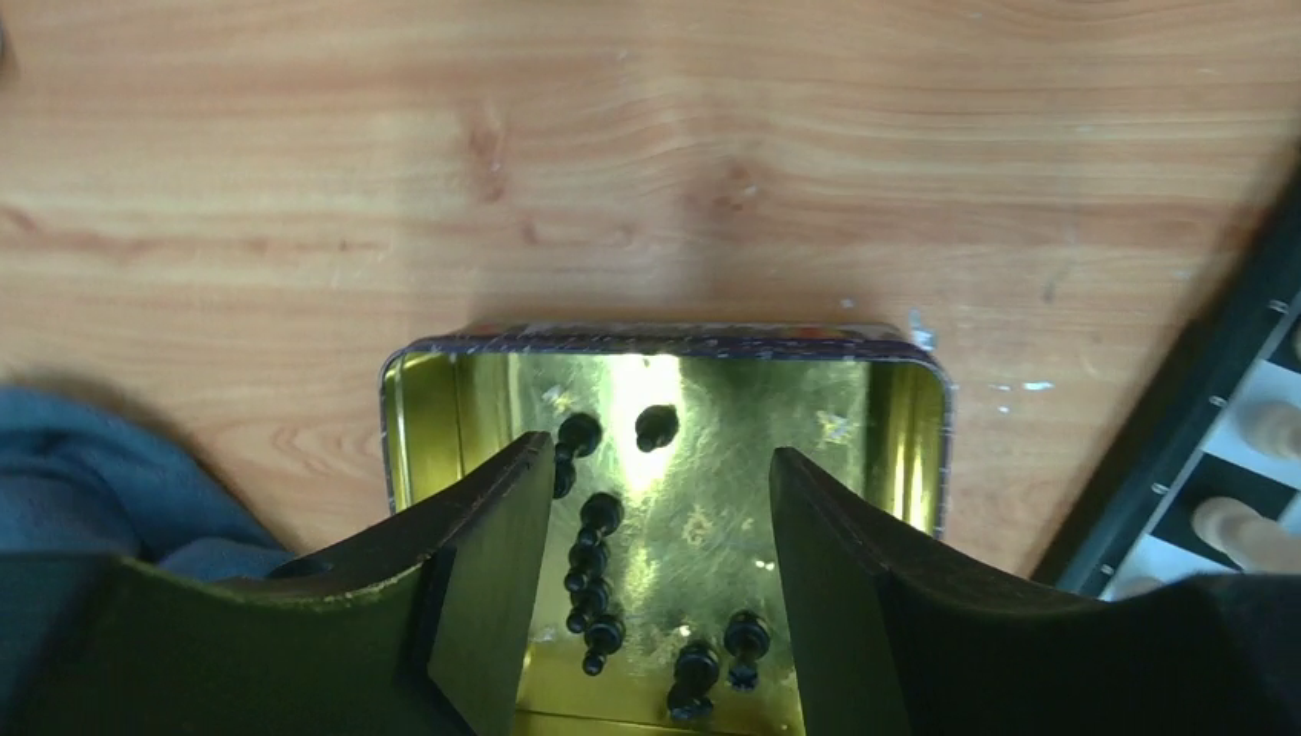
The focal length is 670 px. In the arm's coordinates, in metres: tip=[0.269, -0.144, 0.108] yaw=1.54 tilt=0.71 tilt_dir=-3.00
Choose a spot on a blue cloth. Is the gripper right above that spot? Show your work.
Blue cloth: pixel (106, 491)
Where the gripper would land: (700, 383)
Gap right in the picture ~ -0.243 m
Gap up in the picture ~ -0.055 m
Picture right, in the arm's axes = (cos(yaw), sin(yaw)) = (cos(1.54), sin(1.54)) = (0.031, 1.000)
Picture up, in the arm's axes = (-sin(yaw), cos(yaw)) = (-1.000, 0.031)
Move = gap right * picture right + gap up * picture up = -0.243 * (0.031, 1.000) + (-0.055) * (-1.000, 0.031) = (0.047, -0.245) m
Target = tip + move = (0.269, -0.144) + (0.047, -0.245) = (0.316, -0.389) m
Length of the move = sqrt(0.047**2 + (-0.245)**2) = 0.249 m
Lined up (within 0.02 m)? 0.249 >= 0.02, so no
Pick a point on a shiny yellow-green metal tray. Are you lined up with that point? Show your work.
Shiny yellow-green metal tray: pixel (833, 391)
Where the gripper would land: (700, 383)
Gap right in the picture ~ 0.046 m
Gap up in the picture ~ -0.001 m
Picture right, in the arm's axes = (cos(yaw), sin(yaw)) = (cos(1.54), sin(1.54)) = (0.031, 1.000)
Picture up, in the arm's axes = (-sin(yaw), cos(yaw)) = (-1.000, 0.031)
Move = gap right * picture right + gap up * picture up = 0.046 * (0.031, 1.000) + (-0.001) * (-1.000, 0.031) = (0.002, 0.046) m
Target = tip + move = (0.269, -0.144) + (0.002, 0.046) = (0.271, -0.098) m
Length of the move = sqrt(0.002**2 + 0.046**2) = 0.046 m
Lined up (within 0.02 m)? 0.046 >= 0.02, so no
